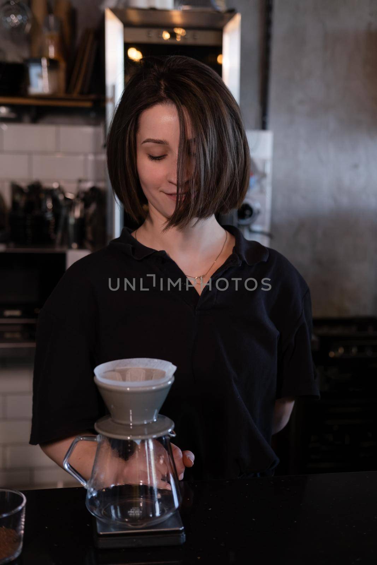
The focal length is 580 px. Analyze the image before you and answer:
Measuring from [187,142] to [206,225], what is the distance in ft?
0.79

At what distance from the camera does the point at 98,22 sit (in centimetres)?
306

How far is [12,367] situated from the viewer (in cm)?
274

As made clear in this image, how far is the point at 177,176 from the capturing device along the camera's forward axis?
44.6 inches

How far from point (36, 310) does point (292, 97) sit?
5.94ft

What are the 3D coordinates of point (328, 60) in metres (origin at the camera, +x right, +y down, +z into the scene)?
(0.78, -1.24, 3.22)

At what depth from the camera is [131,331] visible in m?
1.24

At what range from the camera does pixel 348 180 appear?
334 cm

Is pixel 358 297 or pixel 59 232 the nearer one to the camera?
pixel 59 232

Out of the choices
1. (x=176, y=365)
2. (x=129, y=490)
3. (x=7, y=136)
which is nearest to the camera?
(x=129, y=490)

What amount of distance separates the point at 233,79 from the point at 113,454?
83.0 inches

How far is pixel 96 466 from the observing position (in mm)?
835

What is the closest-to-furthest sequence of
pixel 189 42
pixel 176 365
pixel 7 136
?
pixel 176 365 → pixel 189 42 → pixel 7 136

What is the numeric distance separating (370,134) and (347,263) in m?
0.76

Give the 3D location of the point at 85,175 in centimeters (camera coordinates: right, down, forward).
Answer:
(-56, -58, 312)

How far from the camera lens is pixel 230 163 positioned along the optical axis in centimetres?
118

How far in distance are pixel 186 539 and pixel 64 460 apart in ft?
0.70

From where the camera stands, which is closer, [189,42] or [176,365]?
[176,365]

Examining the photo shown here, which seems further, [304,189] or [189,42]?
[304,189]

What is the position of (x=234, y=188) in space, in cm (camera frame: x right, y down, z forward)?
(10, -20, 123)

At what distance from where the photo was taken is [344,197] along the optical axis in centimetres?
334

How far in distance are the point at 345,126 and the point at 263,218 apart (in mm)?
873

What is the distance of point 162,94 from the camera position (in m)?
1.18
